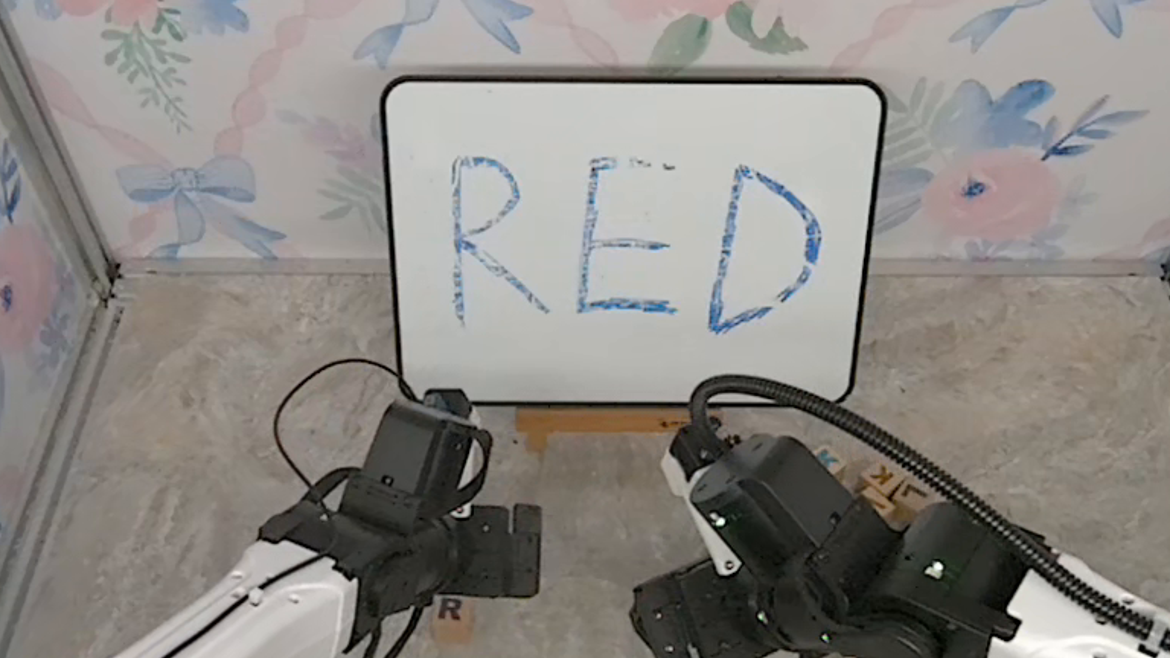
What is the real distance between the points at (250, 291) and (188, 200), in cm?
11.6
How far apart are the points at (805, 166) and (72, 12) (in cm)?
67.2
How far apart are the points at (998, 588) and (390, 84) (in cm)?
63.7
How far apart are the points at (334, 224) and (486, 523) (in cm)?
52.9
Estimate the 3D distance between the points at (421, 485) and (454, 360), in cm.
34.0
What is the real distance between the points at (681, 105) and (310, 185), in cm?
44.1
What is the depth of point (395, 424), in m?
0.701
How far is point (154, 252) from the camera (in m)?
1.264
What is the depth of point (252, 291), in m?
1.219
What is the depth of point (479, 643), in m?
0.963
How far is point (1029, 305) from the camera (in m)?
1.214
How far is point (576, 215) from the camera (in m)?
0.982
